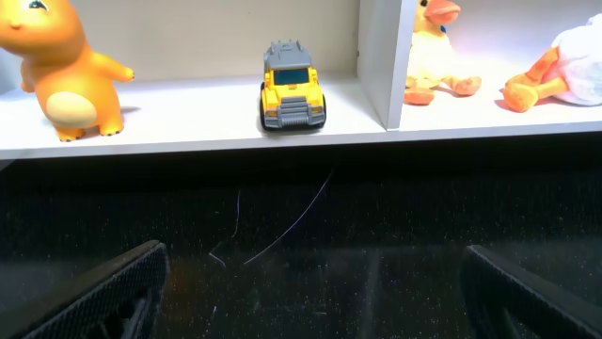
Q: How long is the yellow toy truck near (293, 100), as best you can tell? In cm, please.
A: ~8.3 cm
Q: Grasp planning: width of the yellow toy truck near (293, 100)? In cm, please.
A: ~5.3 cm
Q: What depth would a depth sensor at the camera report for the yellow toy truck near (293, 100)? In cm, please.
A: ~27.2 cm
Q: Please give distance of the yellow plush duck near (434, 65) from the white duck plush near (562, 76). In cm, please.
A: ~12.1 cm
